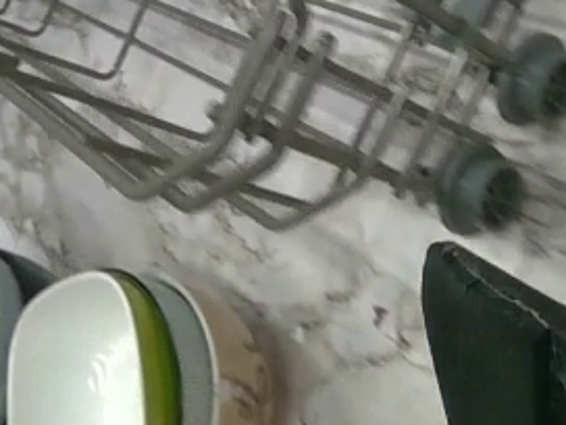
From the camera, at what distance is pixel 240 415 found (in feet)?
1.11

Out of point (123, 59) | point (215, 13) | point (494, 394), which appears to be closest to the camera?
point (494, 394)

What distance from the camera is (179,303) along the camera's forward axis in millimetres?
345

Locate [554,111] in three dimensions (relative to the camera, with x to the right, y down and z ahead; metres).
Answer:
(0.105, -0.040, 0.324)

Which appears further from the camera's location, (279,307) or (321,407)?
(279,307)

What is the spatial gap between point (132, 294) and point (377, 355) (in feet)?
0.36

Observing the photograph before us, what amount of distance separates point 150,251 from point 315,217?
0.12m

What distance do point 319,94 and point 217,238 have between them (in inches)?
3.75

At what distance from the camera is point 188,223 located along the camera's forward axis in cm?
45.8

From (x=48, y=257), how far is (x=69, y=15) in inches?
7.35

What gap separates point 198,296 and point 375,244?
0.08 m

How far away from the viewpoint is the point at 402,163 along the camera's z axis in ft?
1.21

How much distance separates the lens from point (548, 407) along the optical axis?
0.318ft

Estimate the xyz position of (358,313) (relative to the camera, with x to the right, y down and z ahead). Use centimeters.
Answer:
(3.3, 4.4, 36.9)

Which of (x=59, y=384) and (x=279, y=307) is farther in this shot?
(x=279, y=307)

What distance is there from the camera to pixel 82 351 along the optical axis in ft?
1.23

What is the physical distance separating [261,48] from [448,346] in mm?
105

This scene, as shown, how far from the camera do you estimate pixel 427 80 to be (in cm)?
37.0

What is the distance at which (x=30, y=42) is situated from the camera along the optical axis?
0.64 m

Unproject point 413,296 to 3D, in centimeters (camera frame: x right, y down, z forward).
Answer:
(5.4, 3.5, 35.3)

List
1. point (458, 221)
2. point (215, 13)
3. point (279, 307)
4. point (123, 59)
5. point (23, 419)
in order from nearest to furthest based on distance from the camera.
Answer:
point (458, 221), point (23, 419), point (279, 307), point (215, 13), point (123, 59)

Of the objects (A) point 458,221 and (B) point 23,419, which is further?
(B) point 23,419

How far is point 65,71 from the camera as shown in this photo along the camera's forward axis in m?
0.59
